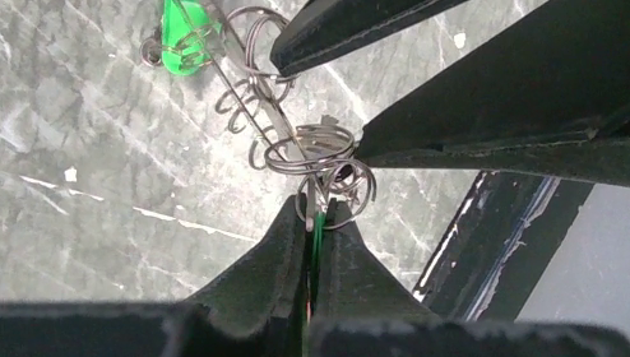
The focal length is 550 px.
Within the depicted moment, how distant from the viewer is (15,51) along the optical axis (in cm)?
26.3

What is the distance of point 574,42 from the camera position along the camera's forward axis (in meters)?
0.098

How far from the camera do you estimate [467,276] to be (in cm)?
43.7

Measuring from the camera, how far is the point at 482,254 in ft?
1.421

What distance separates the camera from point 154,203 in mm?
319

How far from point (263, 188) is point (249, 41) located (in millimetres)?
91

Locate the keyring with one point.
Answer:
(274,77)

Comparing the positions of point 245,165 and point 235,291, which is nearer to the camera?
point 235,291

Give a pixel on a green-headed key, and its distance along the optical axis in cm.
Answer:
[318,223], 12.0 cm

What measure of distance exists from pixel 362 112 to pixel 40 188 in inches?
7.30

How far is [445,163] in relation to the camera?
11.4cm

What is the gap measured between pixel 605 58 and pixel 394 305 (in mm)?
55

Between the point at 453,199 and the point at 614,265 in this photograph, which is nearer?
the point at 453,199

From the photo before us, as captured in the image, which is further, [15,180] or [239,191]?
[239,191]

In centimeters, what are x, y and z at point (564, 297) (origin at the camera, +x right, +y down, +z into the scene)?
(22.7, 10.9, 49.5)

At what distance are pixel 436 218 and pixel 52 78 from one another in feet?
0.871

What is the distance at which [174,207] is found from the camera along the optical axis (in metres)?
0.324

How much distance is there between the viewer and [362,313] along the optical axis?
77 mm

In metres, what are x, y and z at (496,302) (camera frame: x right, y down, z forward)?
(0.152, 0.104, 0.459)
